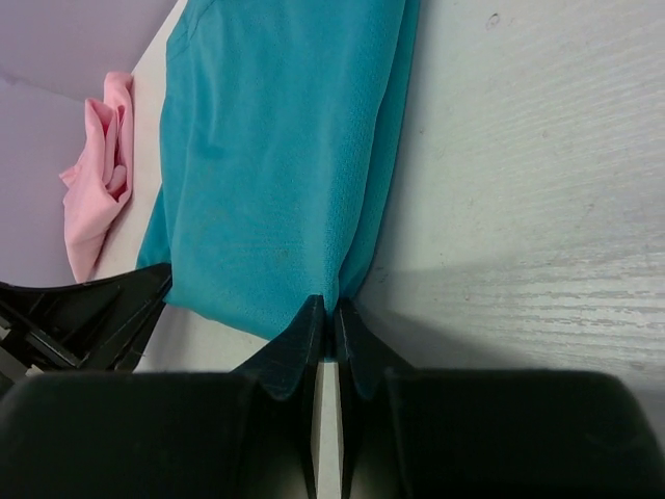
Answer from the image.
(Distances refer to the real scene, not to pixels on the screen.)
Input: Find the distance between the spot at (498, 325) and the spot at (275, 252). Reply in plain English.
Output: About 10 centimeters.
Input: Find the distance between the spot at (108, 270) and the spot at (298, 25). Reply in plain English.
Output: About 43 centimeters.
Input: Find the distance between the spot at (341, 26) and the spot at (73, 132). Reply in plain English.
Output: About 64 centimeters.
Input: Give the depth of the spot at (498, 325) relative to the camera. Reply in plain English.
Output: Maybe 11 centimeters.
